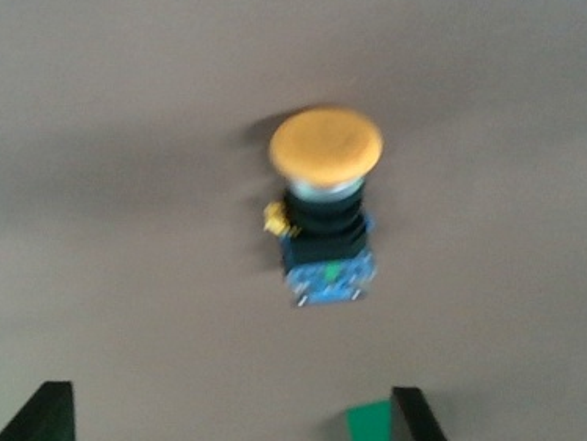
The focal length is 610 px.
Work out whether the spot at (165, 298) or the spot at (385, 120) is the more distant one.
the spot at (165, 298)
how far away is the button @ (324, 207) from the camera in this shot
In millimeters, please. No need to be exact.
222 millimeters
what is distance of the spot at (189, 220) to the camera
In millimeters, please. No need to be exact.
256 millimeters
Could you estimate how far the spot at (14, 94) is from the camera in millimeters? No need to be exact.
206 millimeters
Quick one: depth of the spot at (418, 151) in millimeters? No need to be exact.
247 millimeters
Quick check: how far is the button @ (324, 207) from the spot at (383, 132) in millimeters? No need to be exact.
42 millimeters
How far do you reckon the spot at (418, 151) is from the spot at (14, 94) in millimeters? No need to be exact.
154 millimeters
